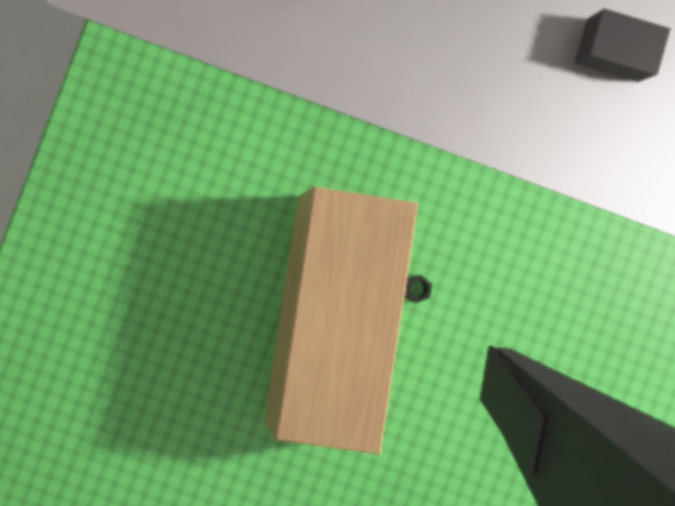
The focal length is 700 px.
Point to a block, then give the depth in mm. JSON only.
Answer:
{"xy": [340, 320], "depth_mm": 326}

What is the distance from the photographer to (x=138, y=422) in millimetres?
341

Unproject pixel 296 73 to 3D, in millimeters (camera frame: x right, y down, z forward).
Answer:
(-23, -92, 364)

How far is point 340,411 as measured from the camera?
1.067 ft

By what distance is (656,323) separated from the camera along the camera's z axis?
1.338ft

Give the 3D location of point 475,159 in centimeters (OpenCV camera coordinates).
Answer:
(6.8, -4.8, 38.5)

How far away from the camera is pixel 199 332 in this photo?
35.0 centimetres

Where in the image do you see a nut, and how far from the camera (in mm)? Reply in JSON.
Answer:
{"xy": [425, 289], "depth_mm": 375}

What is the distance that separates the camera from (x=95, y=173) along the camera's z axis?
13.34 inches

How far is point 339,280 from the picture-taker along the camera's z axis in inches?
12.85

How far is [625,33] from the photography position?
0.389m

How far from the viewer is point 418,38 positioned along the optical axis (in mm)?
379
